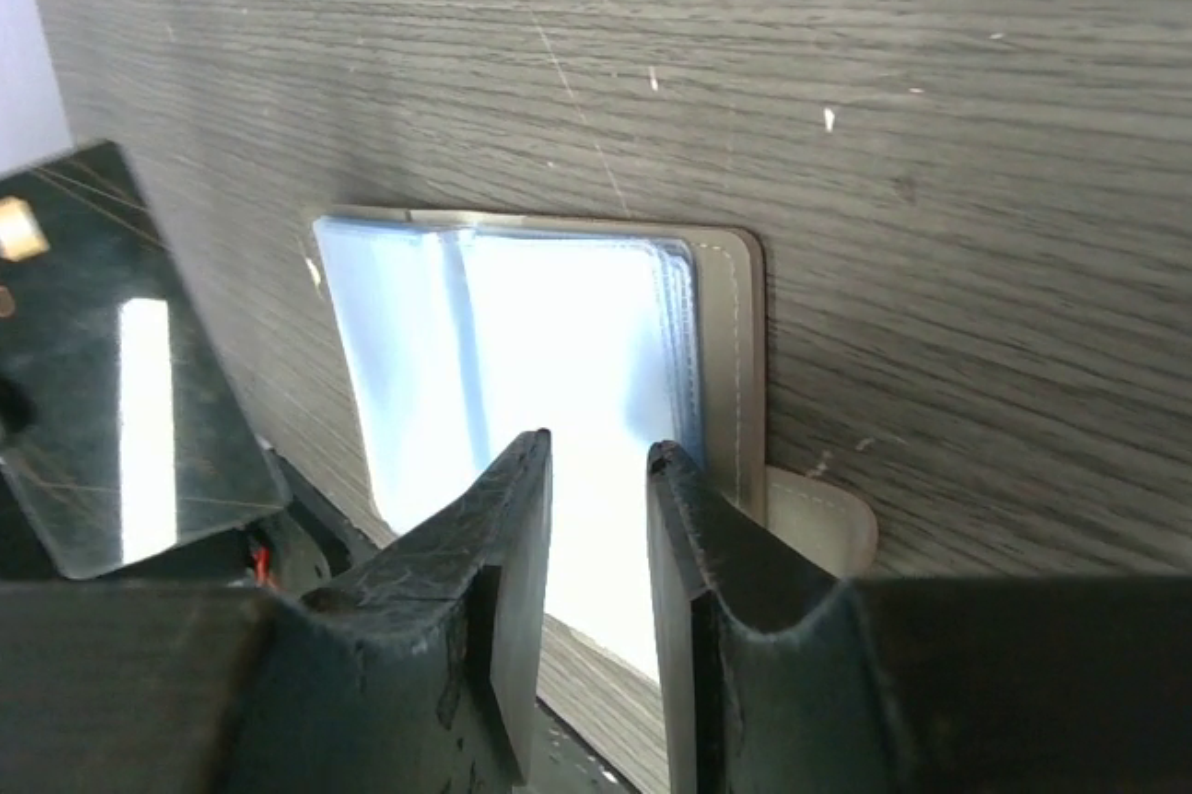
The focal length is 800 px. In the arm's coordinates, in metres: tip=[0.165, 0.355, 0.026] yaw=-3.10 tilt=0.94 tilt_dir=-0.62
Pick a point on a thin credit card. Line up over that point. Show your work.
Thin credit card: pixel (28, 258)
Spot straight below the gripper: (657, 432)
Offset right in the picture ~ -0.101 m
Offset up in the picture ~ 0.032 m
Picture right, in the arm's axes = (cos(yaw), sin(yaw)) = (cos(-3.10), sin(-3.10)) = (-0.999, -0.042)
Picture up, in the arm's axes = (-sin(yaw), cos(yaw)) = (0.042, -0.999)
Move = offset right * picture right + offset up * picture up = -0.101 * (-0.999, -0.042) + 0.032 * (0.042, -0.999) = (0.102, -0.028) m
New position = tip + move = (0.165, 0.355) + (0.102, -0.028) = (0.267, 0.327) m
Distance to move = sqrt(0.102**2 + (-0.028)**2) = 0.106 m
Lined up already (within 0.02 m)? 0.106 >= 0.02, so no
